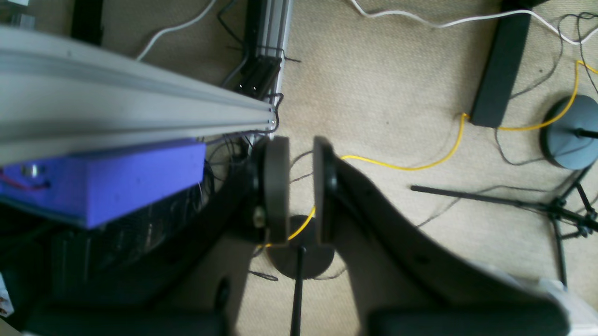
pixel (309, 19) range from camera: 68.3 centimeters
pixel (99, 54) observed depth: 13.8 centimeters
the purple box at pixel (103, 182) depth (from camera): 14.0 centimeters
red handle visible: false
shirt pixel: not in view
